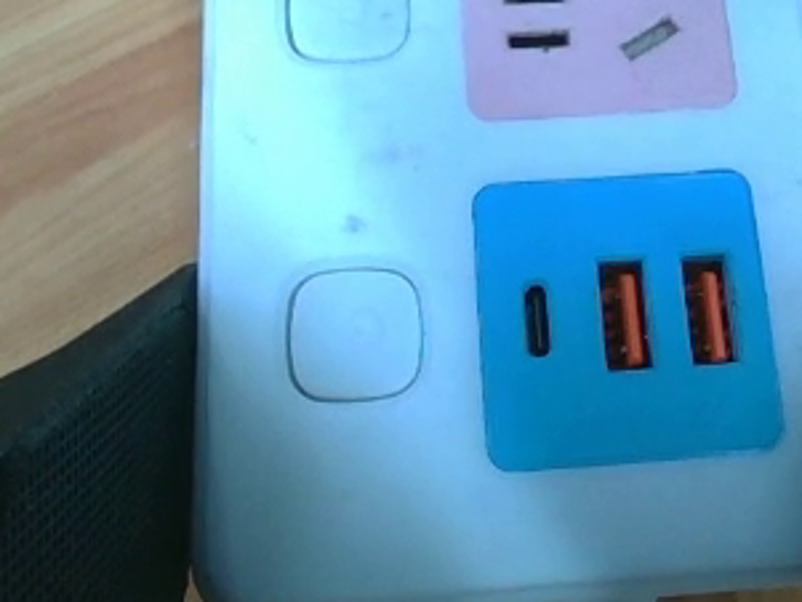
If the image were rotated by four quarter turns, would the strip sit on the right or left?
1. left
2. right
1
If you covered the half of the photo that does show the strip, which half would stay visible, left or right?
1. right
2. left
1
